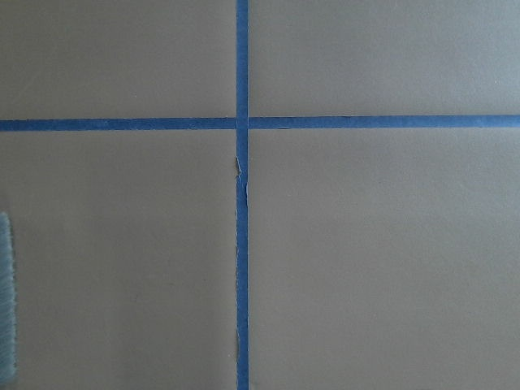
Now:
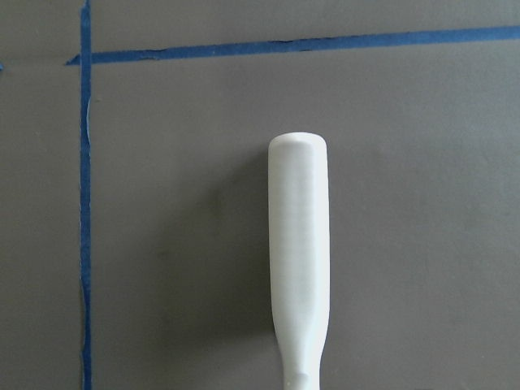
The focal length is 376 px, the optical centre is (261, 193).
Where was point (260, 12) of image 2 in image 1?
out of view
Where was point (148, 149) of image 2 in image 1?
out of view
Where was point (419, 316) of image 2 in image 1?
[102, 374]
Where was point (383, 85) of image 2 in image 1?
[68, 166]
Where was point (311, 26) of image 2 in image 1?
[4, 107]
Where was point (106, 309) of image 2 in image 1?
out of view
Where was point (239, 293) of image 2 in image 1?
out of view
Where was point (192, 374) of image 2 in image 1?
out of view
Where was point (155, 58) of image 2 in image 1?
out of view
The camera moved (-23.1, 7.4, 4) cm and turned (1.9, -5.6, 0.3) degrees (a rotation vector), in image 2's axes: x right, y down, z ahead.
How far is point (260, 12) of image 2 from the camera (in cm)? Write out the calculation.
Same point in image 1: out of view, so can't triangulate
Depth ~ 31.1 cm
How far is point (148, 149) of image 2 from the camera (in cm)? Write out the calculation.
Same point in image 1: out of view, so can't triangulate
Depth ~ 32.3 cm
